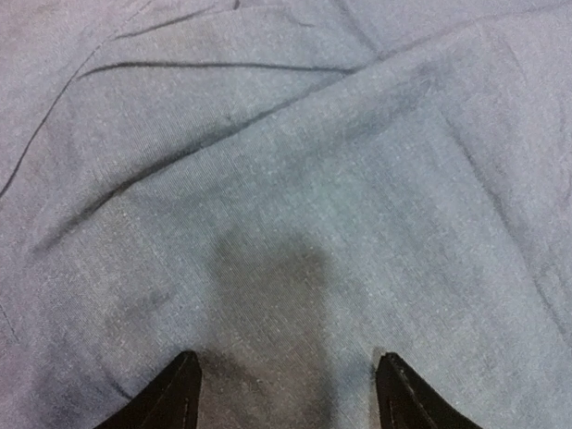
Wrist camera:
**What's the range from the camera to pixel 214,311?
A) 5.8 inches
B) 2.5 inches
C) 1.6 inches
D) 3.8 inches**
D

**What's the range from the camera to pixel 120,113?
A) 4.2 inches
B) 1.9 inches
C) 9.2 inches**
A

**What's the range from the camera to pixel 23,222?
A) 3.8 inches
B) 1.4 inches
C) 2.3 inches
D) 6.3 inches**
A

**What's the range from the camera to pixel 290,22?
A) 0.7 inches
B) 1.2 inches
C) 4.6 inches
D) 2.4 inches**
C

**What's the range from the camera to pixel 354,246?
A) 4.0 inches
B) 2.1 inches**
A

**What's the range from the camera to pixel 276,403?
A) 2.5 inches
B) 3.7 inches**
B

